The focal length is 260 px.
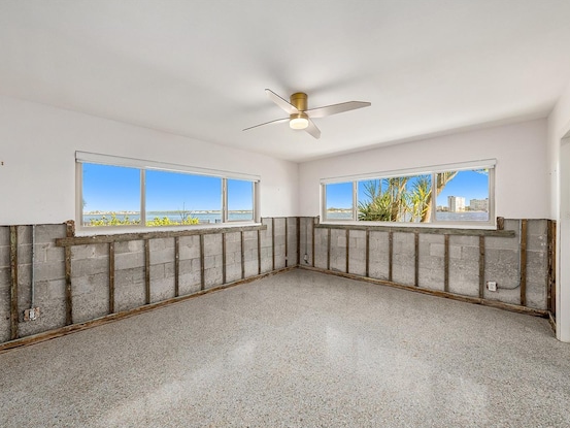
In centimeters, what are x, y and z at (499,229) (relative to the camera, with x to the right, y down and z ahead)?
(300, 22, 383)

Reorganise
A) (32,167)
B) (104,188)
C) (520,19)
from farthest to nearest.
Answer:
(104,188) > (32,167) > (520,19)

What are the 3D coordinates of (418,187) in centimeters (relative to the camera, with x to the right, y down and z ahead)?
(231, -46, 466)

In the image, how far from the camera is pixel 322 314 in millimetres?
3483

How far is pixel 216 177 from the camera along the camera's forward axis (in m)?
4.66

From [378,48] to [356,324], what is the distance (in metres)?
2.82

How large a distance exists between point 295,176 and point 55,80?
458cm

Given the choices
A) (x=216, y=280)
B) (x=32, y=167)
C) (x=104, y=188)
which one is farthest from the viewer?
(x=216, y=280)

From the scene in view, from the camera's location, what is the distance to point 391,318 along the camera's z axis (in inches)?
133

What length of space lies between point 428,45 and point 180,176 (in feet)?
11.8

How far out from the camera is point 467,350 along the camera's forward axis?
261 centimetres

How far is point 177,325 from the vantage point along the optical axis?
3085 mm

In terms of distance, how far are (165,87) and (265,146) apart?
239cm

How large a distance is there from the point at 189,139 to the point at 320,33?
2954mm

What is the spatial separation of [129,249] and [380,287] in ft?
13.5

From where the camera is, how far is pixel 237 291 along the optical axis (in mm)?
4449

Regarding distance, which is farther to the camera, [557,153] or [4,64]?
[557,153]

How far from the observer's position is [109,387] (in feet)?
6.43

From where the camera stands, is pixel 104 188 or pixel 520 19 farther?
pixel 104 188

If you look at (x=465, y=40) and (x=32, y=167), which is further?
(x=32, y=167)

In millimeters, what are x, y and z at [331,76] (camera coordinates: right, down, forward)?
(395, -1197, 2308)

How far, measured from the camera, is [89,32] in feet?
5.47

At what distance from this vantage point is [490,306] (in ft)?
12.5
